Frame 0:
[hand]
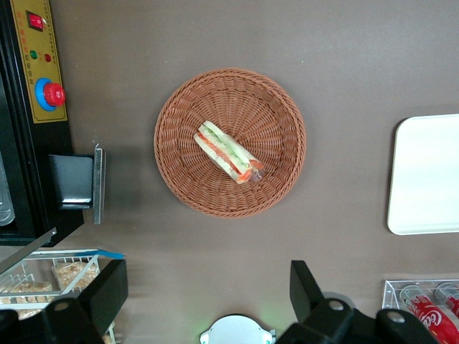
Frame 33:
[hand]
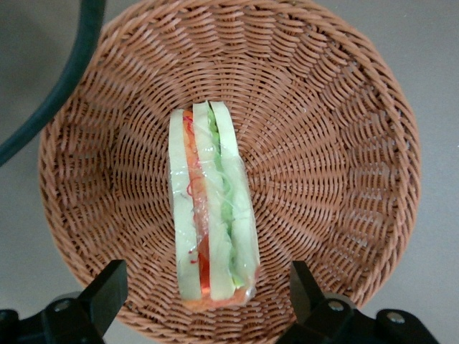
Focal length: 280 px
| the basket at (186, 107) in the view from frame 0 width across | 29.2 cm. |
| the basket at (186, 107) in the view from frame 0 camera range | 55.3 cm. |
